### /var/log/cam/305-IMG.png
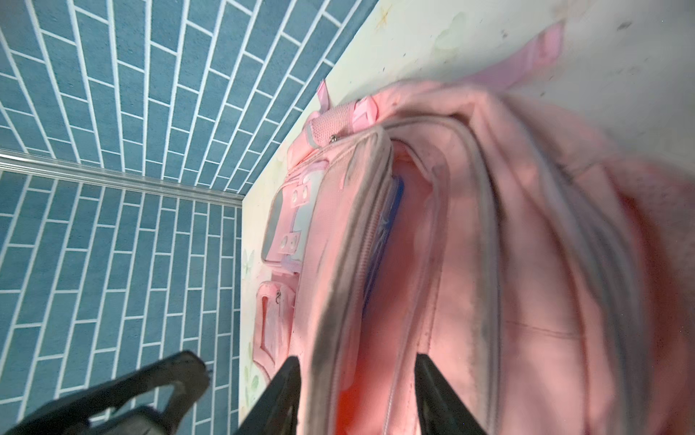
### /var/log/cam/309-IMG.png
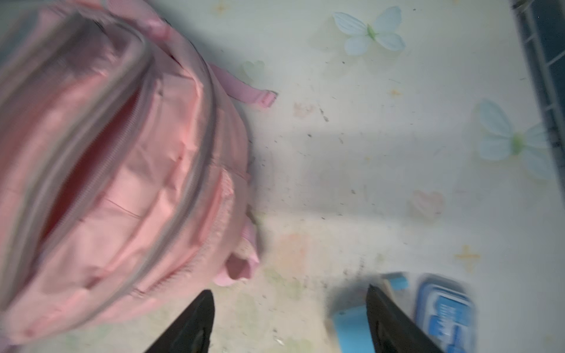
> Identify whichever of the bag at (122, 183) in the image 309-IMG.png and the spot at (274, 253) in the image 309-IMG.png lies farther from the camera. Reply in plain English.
Looks like the spot at (274, 253) in the image 309-IMG.png.
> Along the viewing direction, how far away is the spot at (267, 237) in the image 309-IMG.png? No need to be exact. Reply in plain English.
About 10 inches.
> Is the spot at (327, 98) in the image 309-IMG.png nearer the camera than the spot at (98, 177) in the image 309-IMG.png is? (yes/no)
No.
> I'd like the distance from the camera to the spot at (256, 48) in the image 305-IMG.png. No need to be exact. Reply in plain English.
Roughly 16 inches.
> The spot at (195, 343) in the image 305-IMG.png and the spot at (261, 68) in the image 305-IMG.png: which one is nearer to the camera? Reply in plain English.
Closer: the spot at (261, 68) in the image 305-IMG.png
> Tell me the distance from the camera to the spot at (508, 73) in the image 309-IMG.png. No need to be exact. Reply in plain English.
The depth is 11 inches.
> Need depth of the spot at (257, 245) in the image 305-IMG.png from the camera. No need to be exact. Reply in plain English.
Looks like 25 inches.
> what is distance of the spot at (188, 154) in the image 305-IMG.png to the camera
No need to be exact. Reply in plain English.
About 25 inches.
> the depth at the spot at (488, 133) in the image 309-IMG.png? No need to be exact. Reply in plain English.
The depth is 10 inches.
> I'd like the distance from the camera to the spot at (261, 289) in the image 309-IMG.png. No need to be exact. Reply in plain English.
9 inches.
